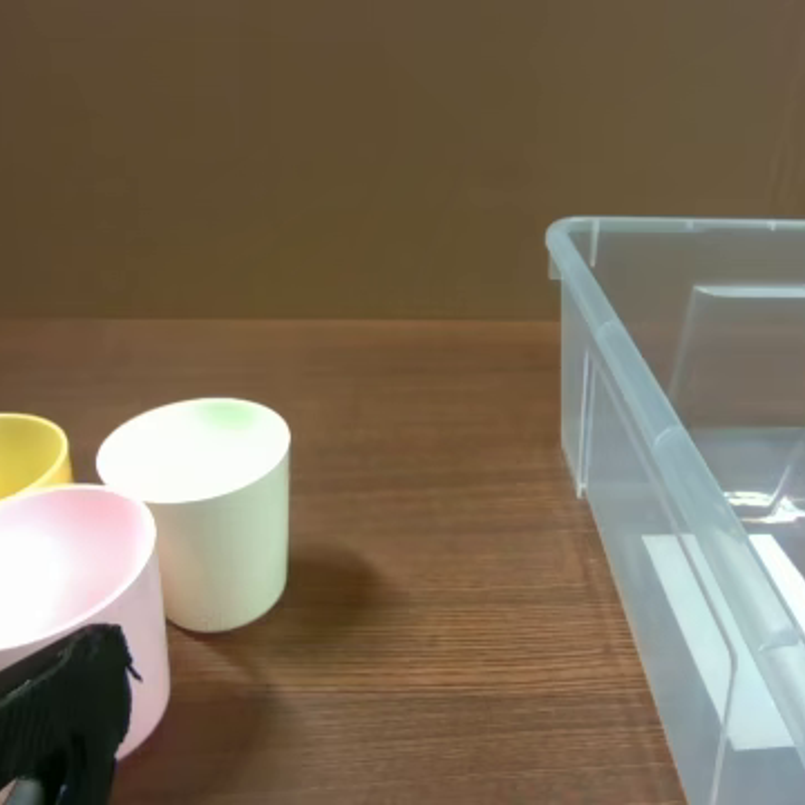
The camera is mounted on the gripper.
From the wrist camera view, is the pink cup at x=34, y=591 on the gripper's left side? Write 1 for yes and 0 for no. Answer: 1
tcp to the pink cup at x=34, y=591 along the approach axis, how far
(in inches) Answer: 6 inches
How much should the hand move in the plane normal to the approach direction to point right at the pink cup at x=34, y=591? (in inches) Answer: 7 inches to the left, then 4 inches down
